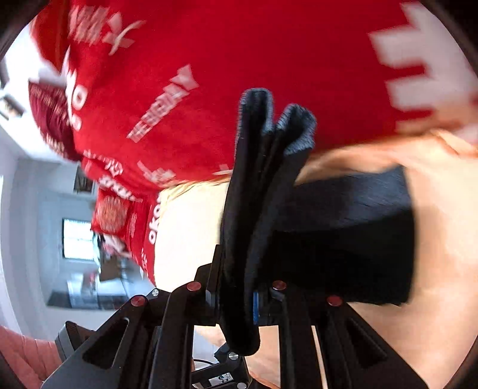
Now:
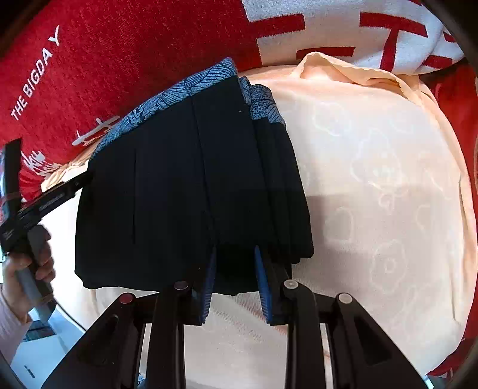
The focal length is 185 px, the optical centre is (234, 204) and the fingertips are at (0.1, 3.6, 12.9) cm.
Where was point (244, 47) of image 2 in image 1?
[384, 123]
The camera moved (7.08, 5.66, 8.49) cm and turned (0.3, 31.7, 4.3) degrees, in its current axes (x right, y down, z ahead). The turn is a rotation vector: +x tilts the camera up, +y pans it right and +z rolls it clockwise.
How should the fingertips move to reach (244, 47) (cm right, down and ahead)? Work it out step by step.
In image 1: (384, 123)
Lens distortion: too large to triangulate
Depth: about 14.1 cm
Right of the camera: about 1.1 cm
Down from the camera: about -16.4 cm
Offset = (right, down, depth) - fingertips = (1.1, -16.4, 14.1) - (0.1, 3.6, 12.9) = (1.0, -20.0, 1.2) cm
Would closing now pinch that exact spot? no
